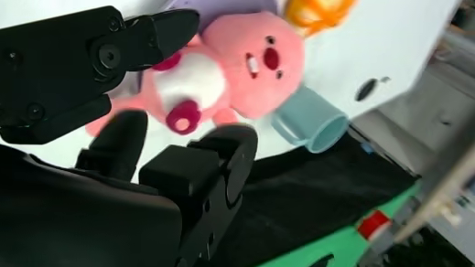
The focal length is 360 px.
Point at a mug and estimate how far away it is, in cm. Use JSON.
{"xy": [307, 120], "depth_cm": 52.9}
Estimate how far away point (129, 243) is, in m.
0.07
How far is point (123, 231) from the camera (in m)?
0.07
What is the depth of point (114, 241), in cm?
7.0
